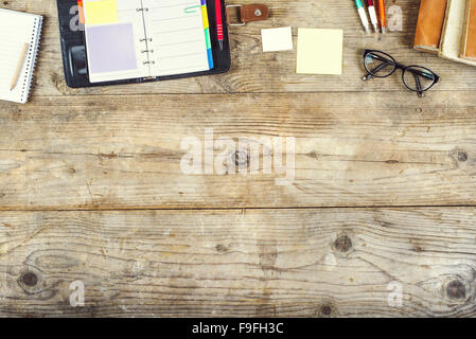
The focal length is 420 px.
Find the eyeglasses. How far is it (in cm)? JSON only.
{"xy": [390, 67], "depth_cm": 72.2}
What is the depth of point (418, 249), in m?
0.724
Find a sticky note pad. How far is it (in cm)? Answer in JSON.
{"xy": [111, 48], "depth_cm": 71.0}
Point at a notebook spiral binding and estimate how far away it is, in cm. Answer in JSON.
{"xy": [32, 58], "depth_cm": 72.1}
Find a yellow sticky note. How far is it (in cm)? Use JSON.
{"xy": [320, 51], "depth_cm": 72.4}
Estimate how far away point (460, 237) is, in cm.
72.4
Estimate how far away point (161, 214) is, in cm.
72.9
